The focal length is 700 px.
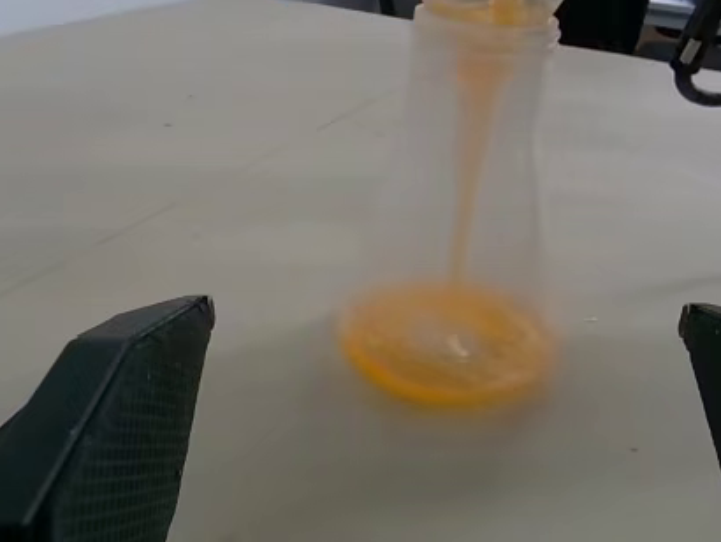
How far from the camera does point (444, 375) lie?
25.0cm

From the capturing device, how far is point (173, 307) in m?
0.10

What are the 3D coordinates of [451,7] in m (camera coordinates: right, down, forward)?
(0.026, -0.076, 0.199)

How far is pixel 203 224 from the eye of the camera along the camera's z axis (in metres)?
0.36

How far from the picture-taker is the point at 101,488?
6.6 cm

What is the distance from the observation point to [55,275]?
0.31 m

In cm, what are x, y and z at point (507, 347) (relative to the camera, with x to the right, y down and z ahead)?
(5.6, 2.9, 26.2)

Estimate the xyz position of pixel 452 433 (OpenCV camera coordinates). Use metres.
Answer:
(0.031, 0.055, 0.231)

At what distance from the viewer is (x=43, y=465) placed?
0.199 feet

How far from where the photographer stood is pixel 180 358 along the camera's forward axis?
9.0 cm

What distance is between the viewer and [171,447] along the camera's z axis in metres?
0.09

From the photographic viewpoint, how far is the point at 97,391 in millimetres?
68
